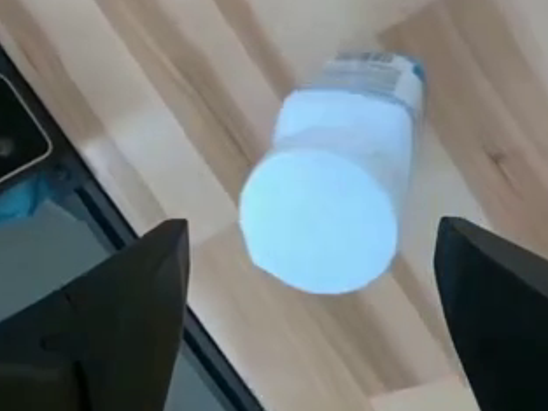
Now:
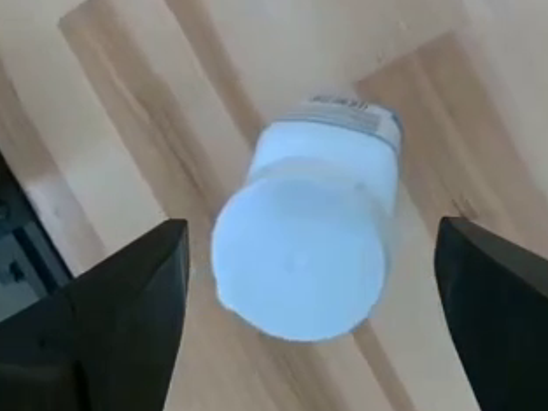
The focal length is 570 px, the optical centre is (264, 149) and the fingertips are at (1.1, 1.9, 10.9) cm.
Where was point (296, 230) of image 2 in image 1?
[316, 198]
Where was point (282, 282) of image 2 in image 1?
[307, 244]
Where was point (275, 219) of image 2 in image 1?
[297, 188]
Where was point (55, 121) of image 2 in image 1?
[100, 88]
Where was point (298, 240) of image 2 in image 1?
[319, 206]
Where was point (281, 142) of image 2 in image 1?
[303, 111]
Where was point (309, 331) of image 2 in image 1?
[337, 283]
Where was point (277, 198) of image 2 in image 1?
[298, 169]
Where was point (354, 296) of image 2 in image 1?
[371, 253]
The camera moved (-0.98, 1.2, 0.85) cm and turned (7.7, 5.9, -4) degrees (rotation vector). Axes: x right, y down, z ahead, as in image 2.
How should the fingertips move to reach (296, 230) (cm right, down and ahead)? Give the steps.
Same point in image 1: (316, 198)
Lens distortion: small
Without the rotation = (316, 198) rotated by (-7.7, -5.9, 4) degrees = (251, 278)
Shift in y = 278 - 230 = 48 px
Pixels from centre = 278 - 149 = 129 px
Depth = (focal length · move down - pixels from centre · move ahead) / shift = (570 · 1.2 - 129 · 0.85) / 48 = (684 - 109.65) / 48 = 574.35 / 48 = 12.0 cm
Right of the camera = (x - centre x) · depth / focal length = (296 - 264) · 12.0 / 570 = 0.7 cm
Down from the camera = (y - centre y) · depth / focal length = (230 - 149) · 12.0 / 570 = 1.7 cm
Offset = (right, down, depth) - fingertips = (0.7, 1.7, 12.0) - (1.1, 1.9, 10.9) = (-0.4, -0.2, 1.1) cm
Is that point where the fingertips would close? maybe
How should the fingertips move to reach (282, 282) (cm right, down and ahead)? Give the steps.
Same point in image 1: (307, 244)
Lens distortion: small
Without the rotation = (307, 244) rotated by (-7.7, -5.9, 4) degrees = (239, 326)
Shift in y = 326 - 282 = 44 px
Pixels from centre = 326 - 149 = 177 px
Depth = (focal length · move down - pixels from centre · move ahead) / shift = (570 · 1.2 - 177 · 0.85) / 44 = (684 - 150.45) / 44 = 533.55 / 44 = 12.1 cm
Right of the camera = (x - centre x) · depth / focal length = (282 - 264) · 12.1 / 570 = 0.4 cm
Down from the camera = (y - centre y) · depth / focal length = (282 - 149) · 12.1 / 570 = 2.8 cm
Offset = (right, down, depth) - fingertips = (0.4, 2.8, 12.1) - (1.1, 1.9, 10.9) = (-0.7, 0.9, 1.2) cm
Is that point where the fingertips would close? maybe
